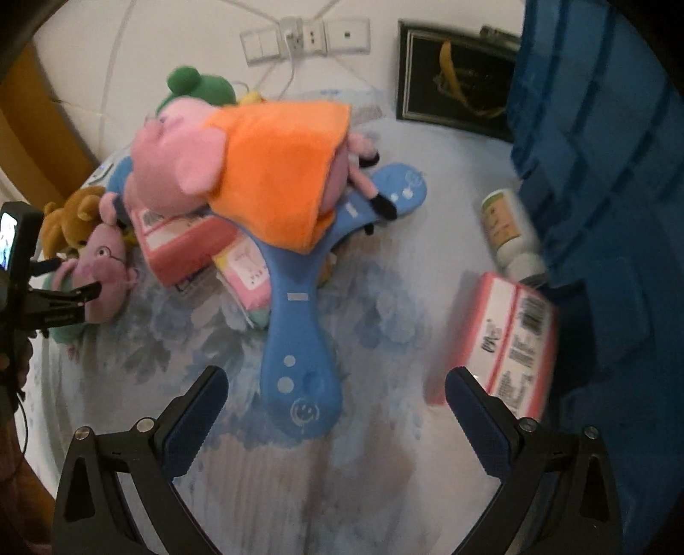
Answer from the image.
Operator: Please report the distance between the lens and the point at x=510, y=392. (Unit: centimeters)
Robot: I'd estimate 13.9 cm.
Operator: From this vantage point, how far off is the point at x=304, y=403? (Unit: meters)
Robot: I'd say 0.174 m.
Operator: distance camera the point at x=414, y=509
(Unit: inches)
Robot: Maybe 6.1 in.
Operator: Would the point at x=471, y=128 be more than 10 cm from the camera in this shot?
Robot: yes
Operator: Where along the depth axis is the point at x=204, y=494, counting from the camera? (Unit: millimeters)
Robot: Approximately 171 mm.
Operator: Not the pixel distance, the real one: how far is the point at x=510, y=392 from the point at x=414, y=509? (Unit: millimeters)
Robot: My estimate is 124 mm.
